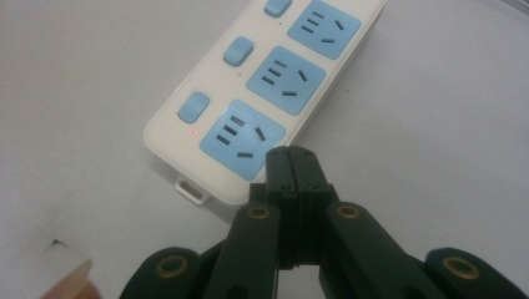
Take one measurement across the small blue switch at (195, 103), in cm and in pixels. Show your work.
Physical size ≈ 1.8 cm
Endpoints: (183, 120), (203, 95)
Size in the image = sqrt((203 - 183)^2 + (120 - 95)^2) = 32 px
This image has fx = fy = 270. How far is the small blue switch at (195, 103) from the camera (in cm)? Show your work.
Depth = focal length * physical size / size in the image = 270 * 1.8 / 32 = 15.2 cm
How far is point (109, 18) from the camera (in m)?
0.200
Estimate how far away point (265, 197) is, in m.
0.084
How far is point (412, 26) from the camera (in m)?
0.197
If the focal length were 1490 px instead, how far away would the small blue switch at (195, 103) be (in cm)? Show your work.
Depth = focal length * physical size / size in the image = 1490 * 1.8 / 32 = 83.8 cm
